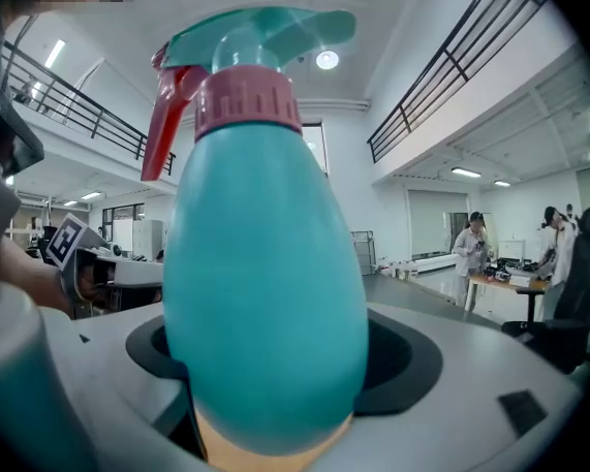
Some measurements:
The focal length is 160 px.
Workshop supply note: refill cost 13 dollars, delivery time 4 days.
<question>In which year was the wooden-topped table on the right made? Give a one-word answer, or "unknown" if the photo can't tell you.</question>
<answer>Unknown</answer>
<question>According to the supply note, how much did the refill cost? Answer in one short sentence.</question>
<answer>The refill cost 13 dollars.</answer>
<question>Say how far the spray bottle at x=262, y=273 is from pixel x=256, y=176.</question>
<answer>~0.05 m</answer>
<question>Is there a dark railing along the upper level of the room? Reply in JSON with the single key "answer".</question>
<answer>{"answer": "yes"}</answer>
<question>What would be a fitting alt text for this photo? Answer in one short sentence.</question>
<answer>A teal spray bottle with a red trigger stands close to the camera in a large white room.</answer>
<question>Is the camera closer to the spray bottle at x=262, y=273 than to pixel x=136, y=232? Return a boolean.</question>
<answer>True</answer>
